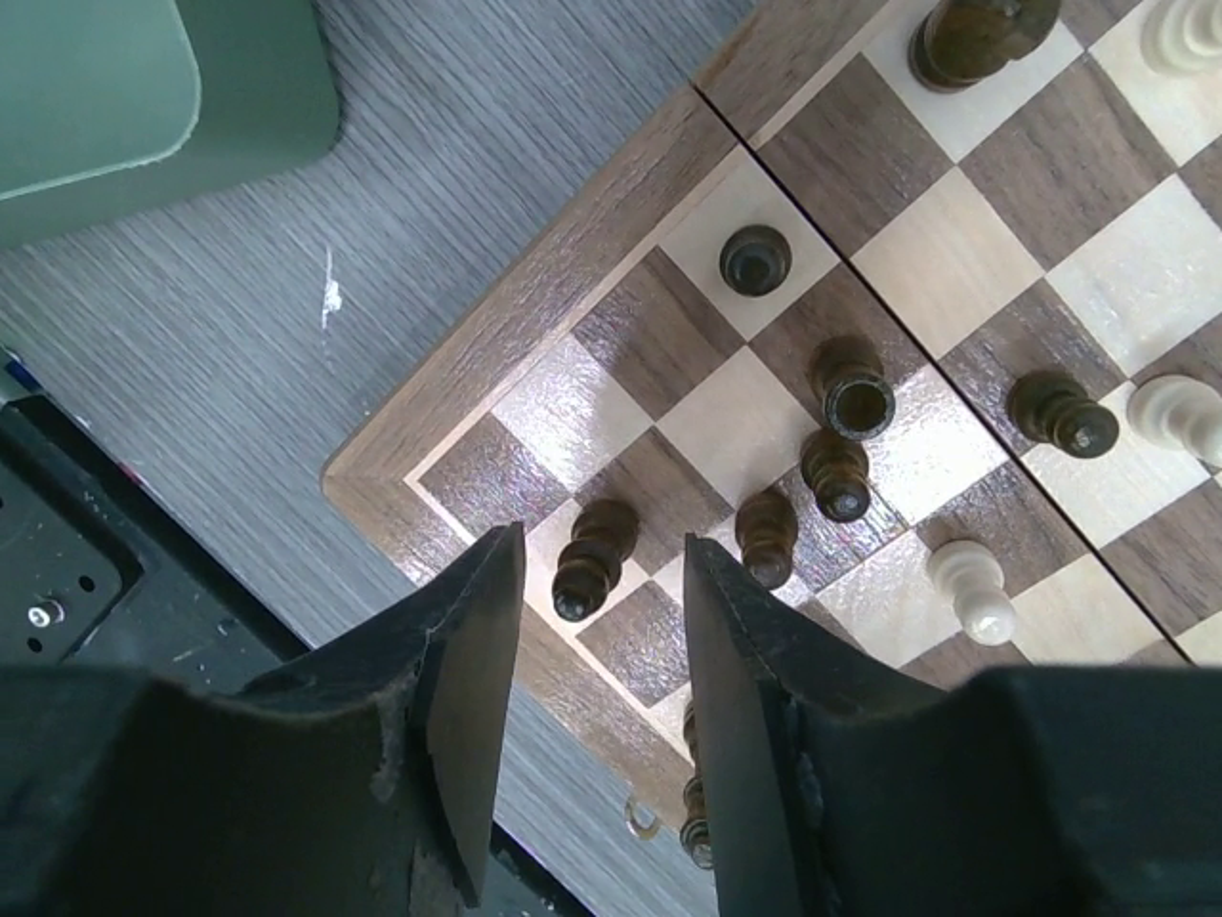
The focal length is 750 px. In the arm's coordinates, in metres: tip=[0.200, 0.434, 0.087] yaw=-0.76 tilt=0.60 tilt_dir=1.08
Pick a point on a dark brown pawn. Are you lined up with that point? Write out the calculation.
Dark brown pawn: at (604, 530)
Going straight down, the gripper lands at: (634, 479)
Gap right in the picture ~ -0.006 m
Gap up in the picture ~ -0.010 m
Picture right, in the arm's axes = (cos(yaw), sin(yaw)) = (cos(-0.76), sin(-0.76)) = (0.725, -0.689)
Picture up, in the arm's axes = (-sin(yaw), cos(yaw)) = (0.689, 0.725)
Move = gap right * picture right + gap up * picture up = -0.006 * (0.725, -0.689) + (-0.010) * (0.689, 0.725) = (-0.011, -0.003) m
Goal = tip + move = (0.200, 0.434) + (-0.011, -0.003) = (0.189, 0.431) m
Length of the move = sqrt((-0.011)**2 + (-0.003)**2) = 0.011 m
Lined up (within 0.02 m)? 0.011 < 0.02, so yes
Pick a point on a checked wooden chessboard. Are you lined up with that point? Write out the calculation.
Checked wooden chessboard: at (1020, 224)
Going straight down, the gripper lands at: (634, 479)
Gap right in the picture ~ 0.083 m
Gap up in the picture ~ 0.062 m
Picture right, in the arm's axes = (cos(yaw), sin(yaw)) = (cos(-0.76), sin(-0.76)) = (0.725, -0.689)
Picture up, in the arm's axes = (-sin(yaw), cos(yaw)) = (0.689, 0.725)
Move = gap right * picture right + gap up * picture up = 0.083 * (0.725, -0.689) + 0.062 * (0.689, 0.725) = (0.103, -0.012) m
Goal = tip + move = (0.200, 0.434) + (0.103, -0.012) = (0.303, 0.422) m
Length of the move = sqrt(0.103**2 + (-0.012)**2) = 0.104 m
Lined up (within 0.02 m)? 0.104 >= 0.02, so no
